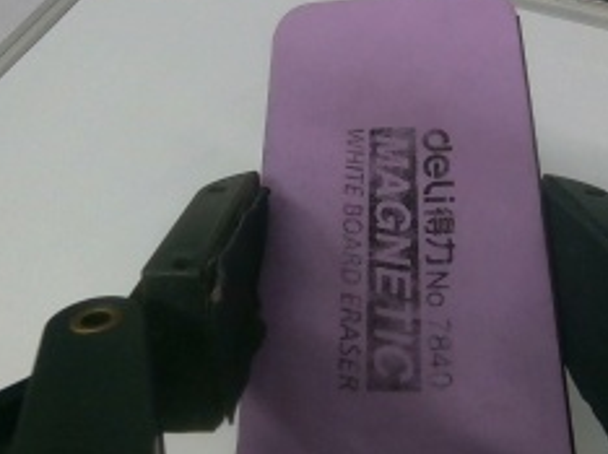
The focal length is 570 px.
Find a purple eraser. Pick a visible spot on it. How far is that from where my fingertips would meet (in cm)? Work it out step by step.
Where the fingertips would meet: pixel (386, 232), depth ≈ 11.2 cm
Purple eraser: pixel (406, 406), depth ≈ 7.8 cm
Forward = object depth − fingertip depth = 7.8 − 11.2 = -3.4 cm
Right of the fingertips ≈ 0.0 cm
Down from the fingertips ≈ 2.2 cm
Distance = √(forward² + right² + down²) = √((-3.4)² + 0.0² + 2.2²) = 4.0 cm
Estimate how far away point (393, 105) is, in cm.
9.5
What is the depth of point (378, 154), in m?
0.092
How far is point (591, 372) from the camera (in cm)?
7.8
